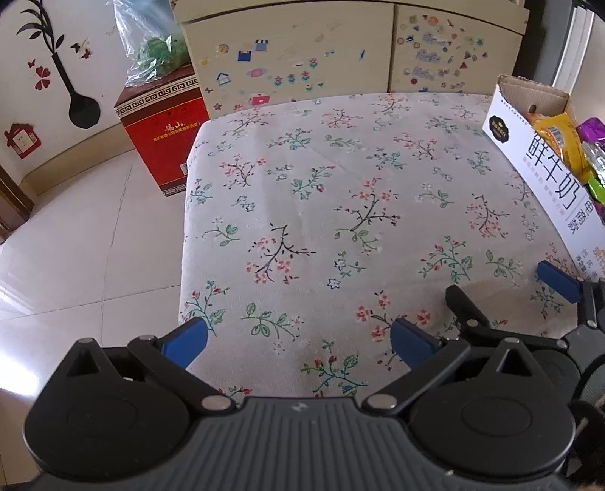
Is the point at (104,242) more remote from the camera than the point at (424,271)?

Yes.

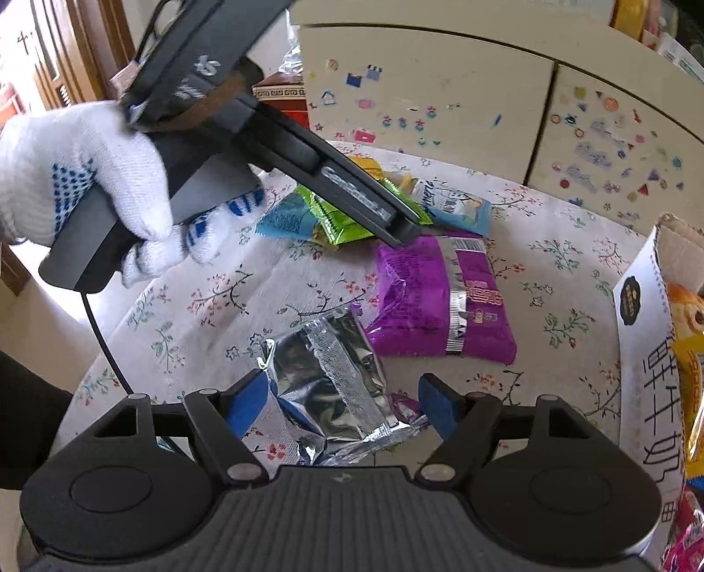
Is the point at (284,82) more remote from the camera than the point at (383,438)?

Yes.

